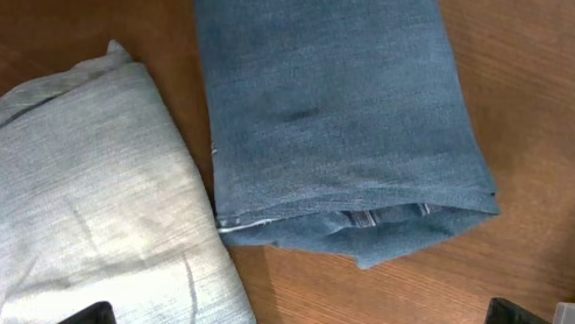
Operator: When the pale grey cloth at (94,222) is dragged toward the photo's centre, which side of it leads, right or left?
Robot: right
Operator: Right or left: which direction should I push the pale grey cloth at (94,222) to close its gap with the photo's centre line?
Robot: right
